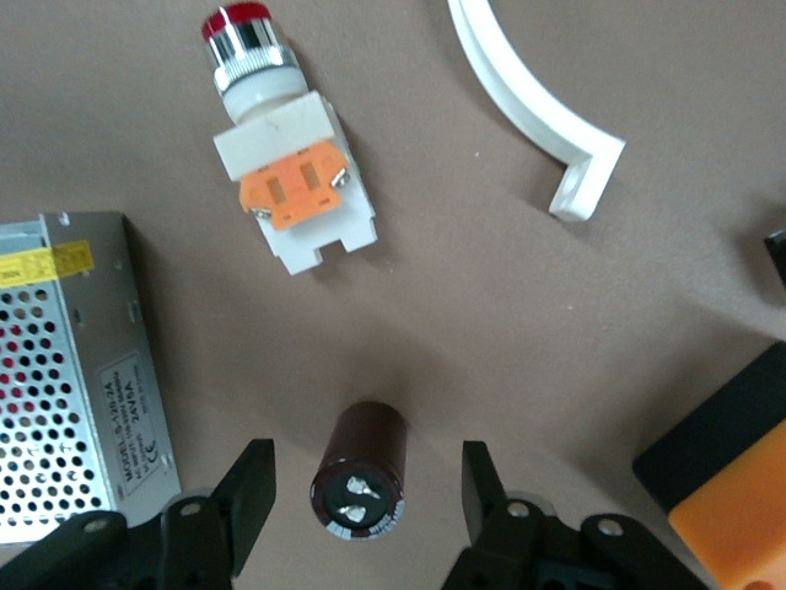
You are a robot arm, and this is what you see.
Query: If the capacitor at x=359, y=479 should be pushed away from the white curved strip, do the fingers go on its right or left side in the camera image?
1: right
2: left
Result: 1
Query: To push the white curved strip out of the shot without it ever being centred, should the camera turn right or left?
1: right
2: left
Result: 2
Query: If the robot must leave behind whichever item appears nearer the top of the photo, which of the white curved strip or the capacitor does it take?
1: the capacitor
2: the white curved strip
Result: 1
